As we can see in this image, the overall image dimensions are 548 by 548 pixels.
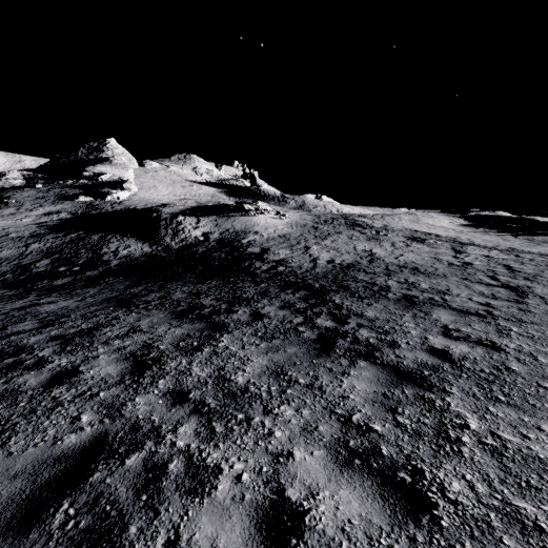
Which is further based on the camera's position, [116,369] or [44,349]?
[44,349]

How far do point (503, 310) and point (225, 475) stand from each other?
7.89 metres

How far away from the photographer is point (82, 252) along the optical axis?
23.8 m

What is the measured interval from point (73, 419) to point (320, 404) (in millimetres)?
2836

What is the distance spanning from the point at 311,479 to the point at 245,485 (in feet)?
1.84

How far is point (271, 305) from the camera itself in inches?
356

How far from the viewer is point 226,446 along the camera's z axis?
10.5ft

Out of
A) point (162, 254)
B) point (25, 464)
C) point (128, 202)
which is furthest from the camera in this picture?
point (128, 202)

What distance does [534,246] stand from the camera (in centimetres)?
2785

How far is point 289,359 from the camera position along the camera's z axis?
5.34m

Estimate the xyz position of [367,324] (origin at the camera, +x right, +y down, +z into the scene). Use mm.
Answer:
(2000, 1088, 7011)

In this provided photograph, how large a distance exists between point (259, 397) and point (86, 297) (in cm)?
999

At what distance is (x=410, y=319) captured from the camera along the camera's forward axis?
23.8ft

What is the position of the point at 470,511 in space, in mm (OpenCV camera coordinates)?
(1496, 1807, 2370)

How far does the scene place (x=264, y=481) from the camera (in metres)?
2.74

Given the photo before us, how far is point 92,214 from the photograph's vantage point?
4090cm

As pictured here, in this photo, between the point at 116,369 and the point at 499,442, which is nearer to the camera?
the point at 499,442

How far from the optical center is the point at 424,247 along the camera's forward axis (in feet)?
73.0

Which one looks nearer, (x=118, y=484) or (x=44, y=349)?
(x=118, y=484)

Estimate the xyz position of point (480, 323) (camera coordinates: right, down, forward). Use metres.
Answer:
(4.41, 1.07, 6.93)

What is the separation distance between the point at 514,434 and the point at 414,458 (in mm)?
1224

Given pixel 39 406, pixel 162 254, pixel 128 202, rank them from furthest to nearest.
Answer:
pixel 128 202
pixel 162 254
pixel 39 406

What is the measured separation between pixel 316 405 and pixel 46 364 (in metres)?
4.46
